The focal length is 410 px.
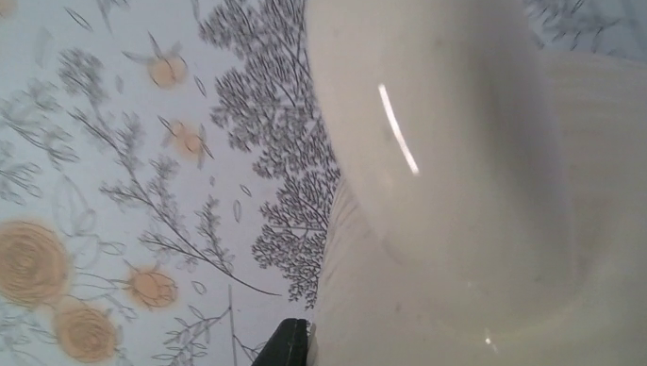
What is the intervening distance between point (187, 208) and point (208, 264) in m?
0.026

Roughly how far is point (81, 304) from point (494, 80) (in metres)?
0.189

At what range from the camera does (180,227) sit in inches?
6.78

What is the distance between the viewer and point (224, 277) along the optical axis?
0.176 meters

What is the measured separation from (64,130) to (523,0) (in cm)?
19.0

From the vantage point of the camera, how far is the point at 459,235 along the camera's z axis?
0.385ft

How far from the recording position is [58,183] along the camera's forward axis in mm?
169

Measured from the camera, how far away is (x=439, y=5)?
11.8 cm

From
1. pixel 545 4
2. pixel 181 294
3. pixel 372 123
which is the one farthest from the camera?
pixel 181 294

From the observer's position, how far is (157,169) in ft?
0.552

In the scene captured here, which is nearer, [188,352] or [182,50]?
[182,50]

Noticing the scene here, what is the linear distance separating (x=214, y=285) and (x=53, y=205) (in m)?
0.076

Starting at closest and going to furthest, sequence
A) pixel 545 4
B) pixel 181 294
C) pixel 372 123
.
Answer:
pixel 372 123 → pixel 545 4 → pixel 181 294

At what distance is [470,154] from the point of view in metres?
0.119

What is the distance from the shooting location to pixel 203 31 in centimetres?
15.9

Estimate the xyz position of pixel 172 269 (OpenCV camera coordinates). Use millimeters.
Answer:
(-66, 38, 175)

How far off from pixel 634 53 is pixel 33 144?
0.245 m

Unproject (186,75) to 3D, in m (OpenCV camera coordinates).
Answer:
(-0.054, -0.042, 0.162)

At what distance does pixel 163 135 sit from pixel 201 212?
3.5cm

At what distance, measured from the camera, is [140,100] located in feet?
0.537

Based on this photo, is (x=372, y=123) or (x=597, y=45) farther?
(x=597, y=45)

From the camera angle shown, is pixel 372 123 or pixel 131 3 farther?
pixel 131 3

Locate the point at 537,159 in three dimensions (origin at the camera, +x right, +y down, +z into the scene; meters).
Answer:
(0.063, -0.007, 0.119)
